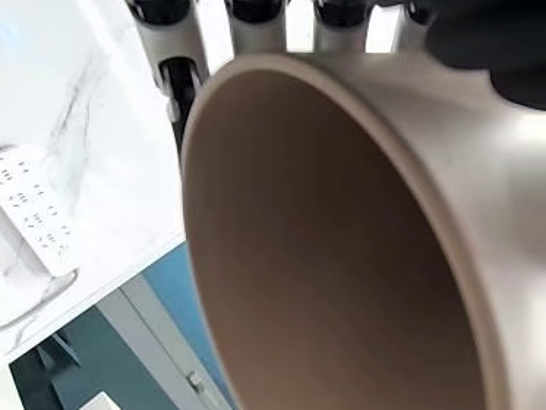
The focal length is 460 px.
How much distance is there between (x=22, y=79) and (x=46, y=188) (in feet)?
0.530

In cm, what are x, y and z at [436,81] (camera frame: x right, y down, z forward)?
(2.9, -2.2, 7.8)

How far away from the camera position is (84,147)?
0.796m

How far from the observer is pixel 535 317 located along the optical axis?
6.0 cm

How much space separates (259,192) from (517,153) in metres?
0.077

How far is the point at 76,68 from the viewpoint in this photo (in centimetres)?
75.6

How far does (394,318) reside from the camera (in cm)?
14.4

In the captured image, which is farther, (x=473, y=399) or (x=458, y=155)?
(x=473, y=399)

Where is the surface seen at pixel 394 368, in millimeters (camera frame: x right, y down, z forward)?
(35, 48, 130)

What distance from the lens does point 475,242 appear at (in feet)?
0.188

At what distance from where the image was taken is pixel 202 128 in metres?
0.116

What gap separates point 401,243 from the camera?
154mm

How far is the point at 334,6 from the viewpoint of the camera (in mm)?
109

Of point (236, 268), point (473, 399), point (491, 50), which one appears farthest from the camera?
point (236, 268)

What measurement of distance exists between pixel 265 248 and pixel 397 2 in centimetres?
8.8

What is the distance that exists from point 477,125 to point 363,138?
0.067 metres

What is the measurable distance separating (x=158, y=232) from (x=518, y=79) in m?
0.901

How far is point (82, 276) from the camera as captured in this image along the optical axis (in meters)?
0.856

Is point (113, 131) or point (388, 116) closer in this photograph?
point (388, 116)

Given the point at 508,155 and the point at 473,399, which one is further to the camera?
the point at 473,399

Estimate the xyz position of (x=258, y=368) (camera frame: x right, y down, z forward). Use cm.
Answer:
(-0.4, 4.7, 13.1)

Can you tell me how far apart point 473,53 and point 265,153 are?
0.076 meters

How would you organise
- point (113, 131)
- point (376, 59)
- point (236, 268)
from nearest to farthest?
point (376, 59) → point (236, 268) → point (113, 131)
